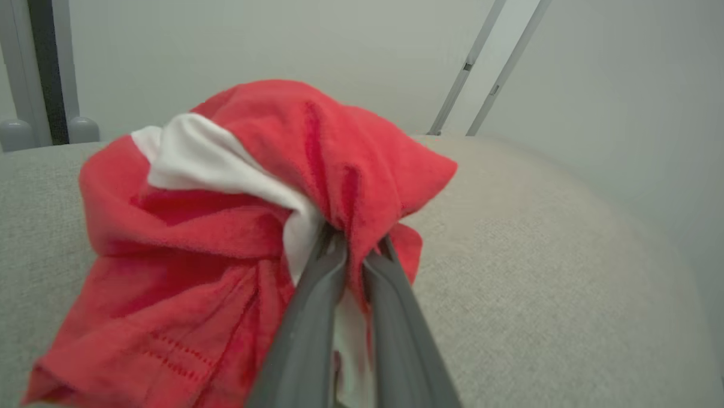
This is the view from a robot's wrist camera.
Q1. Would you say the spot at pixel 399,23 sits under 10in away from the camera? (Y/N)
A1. N

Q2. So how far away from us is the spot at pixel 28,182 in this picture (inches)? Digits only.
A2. 7.7

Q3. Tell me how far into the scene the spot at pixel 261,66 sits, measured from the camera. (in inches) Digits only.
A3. 22.3

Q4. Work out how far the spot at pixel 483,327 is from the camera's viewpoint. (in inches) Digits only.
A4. 7.5

